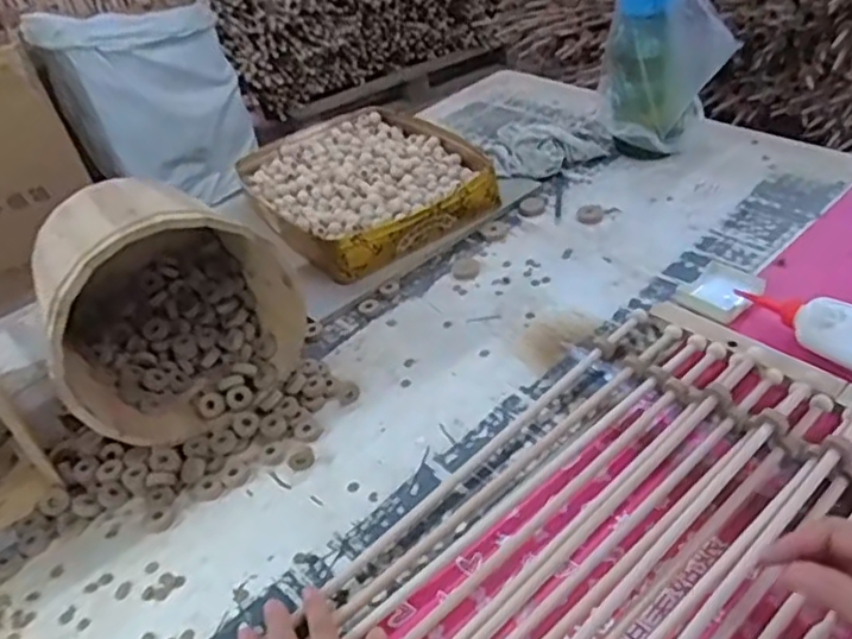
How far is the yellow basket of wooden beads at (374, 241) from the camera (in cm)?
108.5
